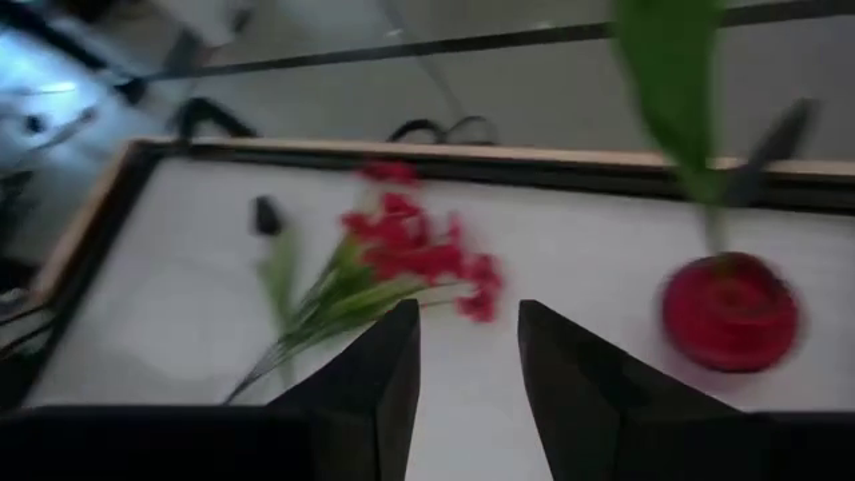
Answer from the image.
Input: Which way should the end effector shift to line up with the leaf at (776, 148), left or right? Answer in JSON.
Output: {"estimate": "right"}
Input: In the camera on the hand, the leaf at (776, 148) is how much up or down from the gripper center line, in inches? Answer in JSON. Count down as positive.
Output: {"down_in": -0.6}
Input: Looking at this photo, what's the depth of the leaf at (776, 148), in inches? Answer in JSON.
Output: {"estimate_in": 10.8}
